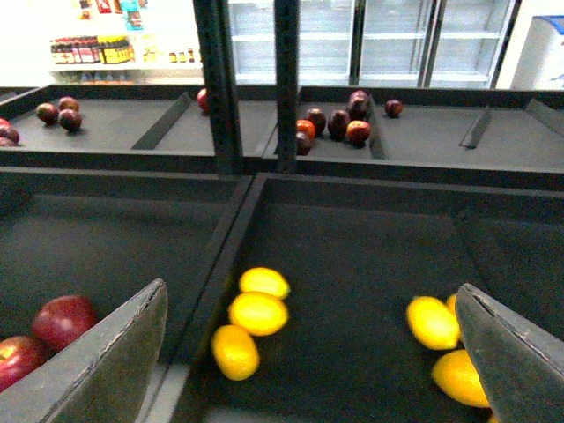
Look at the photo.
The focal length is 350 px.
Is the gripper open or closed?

The gripper is open, with its two fingers wide apart.

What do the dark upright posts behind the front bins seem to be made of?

They seem to be made of dark-painted metal.

Is the point at (295, 85) or is the point at (213, 384) the farther one from the camera?

The point at (295, 85) is the farther one.

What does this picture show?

A gripper's two fingers reach over dark store-style display bins holding yellow oval fruits and round dark red fruits, with lit shelves in the background.

distance from camera to the lemons at (256, 313) in cm?

52.3 centimeters, roughly.

